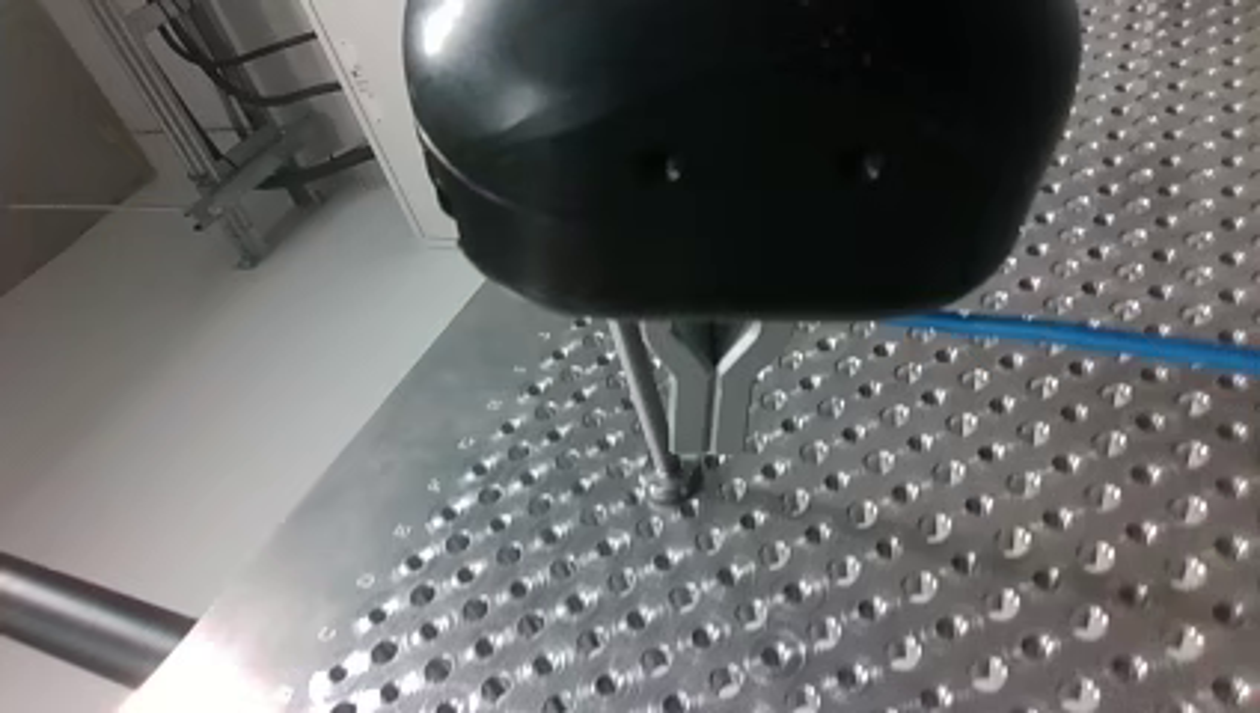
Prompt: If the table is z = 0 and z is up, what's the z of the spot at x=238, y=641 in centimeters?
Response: Its height is 0.0 centimeters.

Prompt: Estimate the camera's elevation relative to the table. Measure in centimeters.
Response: The camera is at 21.3 centimeters.

